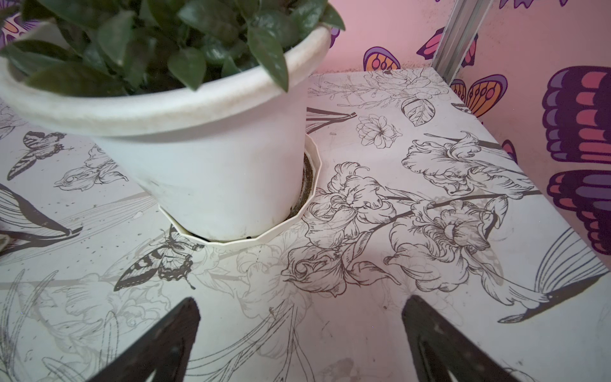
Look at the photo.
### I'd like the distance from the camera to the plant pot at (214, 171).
It's 0.115 m away.

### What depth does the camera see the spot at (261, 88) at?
Roughly 0.084 m.

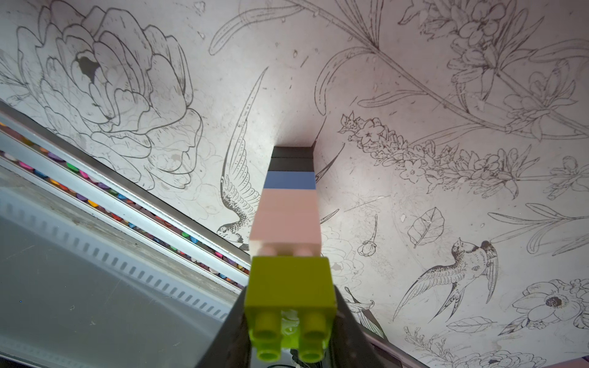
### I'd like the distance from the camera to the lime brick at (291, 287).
It's 0.067 m away.

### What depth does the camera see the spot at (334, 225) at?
Roughly 0.208 m.

